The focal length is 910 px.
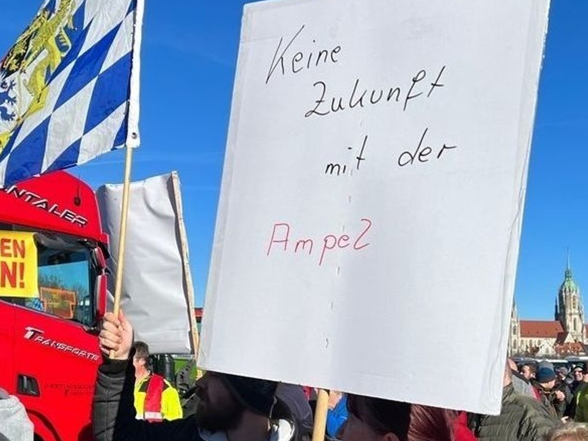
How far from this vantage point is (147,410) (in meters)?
8.37

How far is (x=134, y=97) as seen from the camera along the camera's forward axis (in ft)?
10.3

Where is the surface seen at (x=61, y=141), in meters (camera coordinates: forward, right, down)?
(3.45, -0.89, -0.31)

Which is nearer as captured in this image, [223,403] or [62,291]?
[223,403]

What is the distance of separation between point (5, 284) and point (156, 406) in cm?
192

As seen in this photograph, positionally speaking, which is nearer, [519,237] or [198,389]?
[519,237]

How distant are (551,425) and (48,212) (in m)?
4.68

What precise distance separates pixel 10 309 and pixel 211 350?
5.56m

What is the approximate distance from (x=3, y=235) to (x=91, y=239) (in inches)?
38.2

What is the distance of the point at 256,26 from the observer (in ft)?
8.03

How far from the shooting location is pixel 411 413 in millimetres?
2074

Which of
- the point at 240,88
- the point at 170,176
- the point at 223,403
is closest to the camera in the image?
the point at 240,88

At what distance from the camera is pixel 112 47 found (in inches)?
131

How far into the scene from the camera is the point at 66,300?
799 cm

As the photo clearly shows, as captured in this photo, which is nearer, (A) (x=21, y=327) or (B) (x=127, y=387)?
(B) (x=127, y=387)

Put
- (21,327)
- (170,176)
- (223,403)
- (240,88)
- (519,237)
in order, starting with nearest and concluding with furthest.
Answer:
(519,237) < (240,88) < (223,403) < (170,176) < (21,327)

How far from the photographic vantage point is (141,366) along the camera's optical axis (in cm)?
823

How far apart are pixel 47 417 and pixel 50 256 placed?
54.6 inches

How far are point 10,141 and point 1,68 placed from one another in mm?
491

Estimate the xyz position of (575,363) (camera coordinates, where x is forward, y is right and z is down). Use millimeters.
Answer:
(28336, 8458, 4319)

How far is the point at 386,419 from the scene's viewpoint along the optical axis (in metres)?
2.10

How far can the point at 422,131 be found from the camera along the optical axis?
2.06m

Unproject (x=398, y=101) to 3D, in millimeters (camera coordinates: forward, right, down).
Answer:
(2113, 238, -272)
